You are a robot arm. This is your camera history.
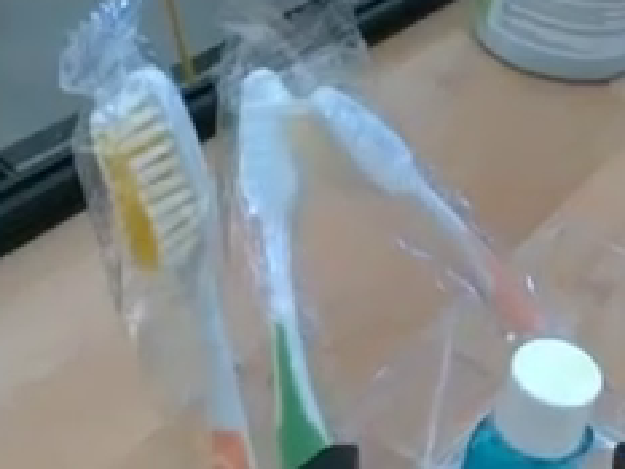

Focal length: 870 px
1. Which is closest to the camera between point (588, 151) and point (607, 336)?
point (607, 336)
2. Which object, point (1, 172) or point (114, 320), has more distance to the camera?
point (1, 172)
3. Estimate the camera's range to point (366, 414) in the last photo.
around 312 mm
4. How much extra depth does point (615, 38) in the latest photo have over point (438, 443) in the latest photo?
around 183 mm
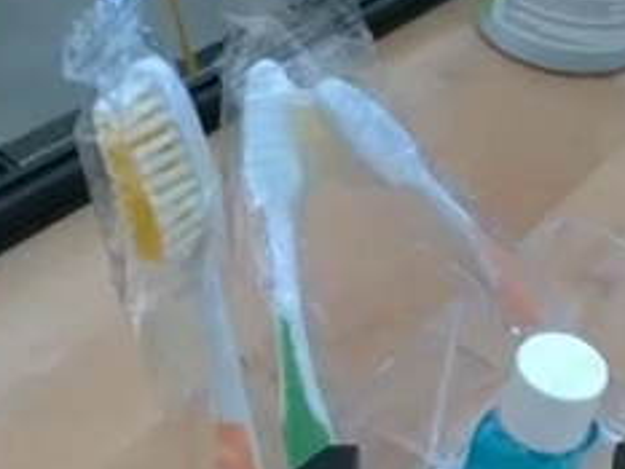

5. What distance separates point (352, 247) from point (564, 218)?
around 103 mm
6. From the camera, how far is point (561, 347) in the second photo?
around 203 mm
